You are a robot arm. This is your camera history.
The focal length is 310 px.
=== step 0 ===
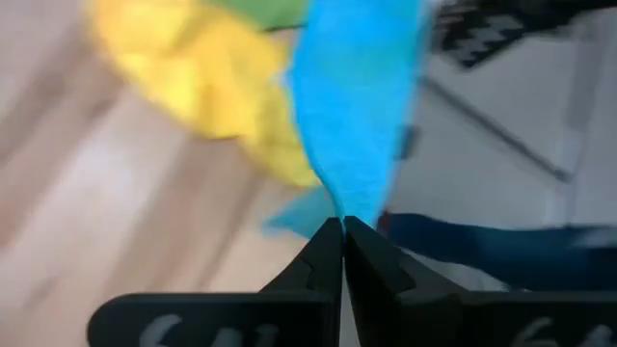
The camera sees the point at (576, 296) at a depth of 3.4 centimeters.
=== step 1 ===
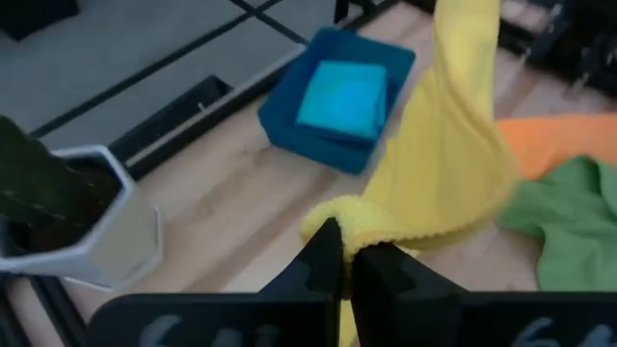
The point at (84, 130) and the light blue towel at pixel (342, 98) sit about 174.1 centimeters from each other.
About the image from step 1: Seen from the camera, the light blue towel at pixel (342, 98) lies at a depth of 53.6 centimeters.
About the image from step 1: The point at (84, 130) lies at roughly 169.2 centimeters from the camera.
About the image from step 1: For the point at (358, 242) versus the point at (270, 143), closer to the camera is the point at (358, 242).
